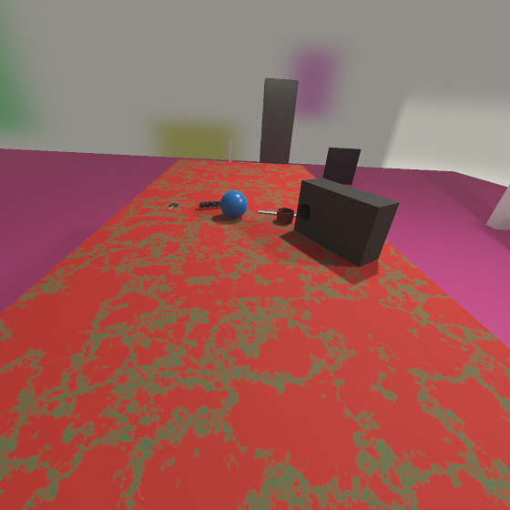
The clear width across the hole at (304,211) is 0.036 m.
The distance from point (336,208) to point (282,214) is 0.150 m.
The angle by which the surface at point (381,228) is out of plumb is 0°.
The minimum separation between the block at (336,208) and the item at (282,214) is 0.027 m.
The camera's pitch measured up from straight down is 59°.
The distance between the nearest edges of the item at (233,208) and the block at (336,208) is 0.120 m.
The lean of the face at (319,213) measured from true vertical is 0°.
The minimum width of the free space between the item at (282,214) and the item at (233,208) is 0.073 m.
